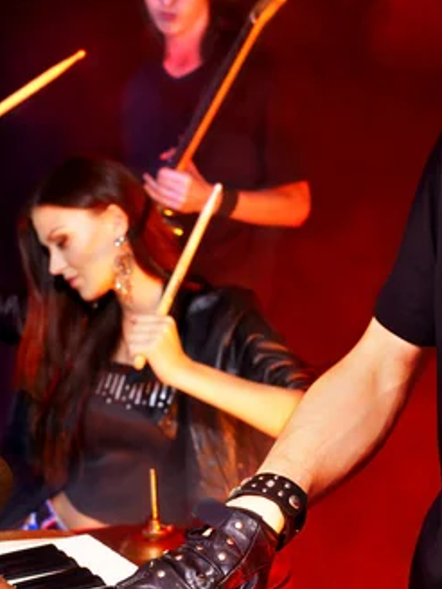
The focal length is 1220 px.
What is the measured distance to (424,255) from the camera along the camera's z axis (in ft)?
5.77

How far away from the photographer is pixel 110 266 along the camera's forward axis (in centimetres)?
342

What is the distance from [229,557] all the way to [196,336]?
1.86 m

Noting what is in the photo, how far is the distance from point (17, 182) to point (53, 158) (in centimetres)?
18

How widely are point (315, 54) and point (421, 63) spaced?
1.09 ft

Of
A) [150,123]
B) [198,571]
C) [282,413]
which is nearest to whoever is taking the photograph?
[198,571]

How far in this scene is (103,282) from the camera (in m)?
3.45

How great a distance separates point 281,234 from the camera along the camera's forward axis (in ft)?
11.0

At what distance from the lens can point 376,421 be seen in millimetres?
1775

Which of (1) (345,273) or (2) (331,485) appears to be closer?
(2) (331,485)

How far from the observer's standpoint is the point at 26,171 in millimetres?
4342

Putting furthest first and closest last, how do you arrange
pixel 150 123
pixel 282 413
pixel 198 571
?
pixel 150 123
pixel 282 413
pixel 198 571

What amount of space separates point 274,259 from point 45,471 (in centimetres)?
92

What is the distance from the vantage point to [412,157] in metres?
3.12

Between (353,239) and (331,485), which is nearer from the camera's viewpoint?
(331,485)

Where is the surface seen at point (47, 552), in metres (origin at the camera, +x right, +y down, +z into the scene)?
(-0.27, 0.40, 1.85)

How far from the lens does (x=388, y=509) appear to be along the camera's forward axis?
330 cm

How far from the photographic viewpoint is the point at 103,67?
403cm

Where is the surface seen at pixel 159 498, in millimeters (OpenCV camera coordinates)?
(-171, 563, 3343)

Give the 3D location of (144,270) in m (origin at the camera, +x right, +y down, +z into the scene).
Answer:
(-0.21, -0.07, 3.41)

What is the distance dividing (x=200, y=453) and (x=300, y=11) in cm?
122

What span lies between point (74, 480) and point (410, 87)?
4.73ft

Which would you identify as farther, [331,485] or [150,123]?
[150,123]
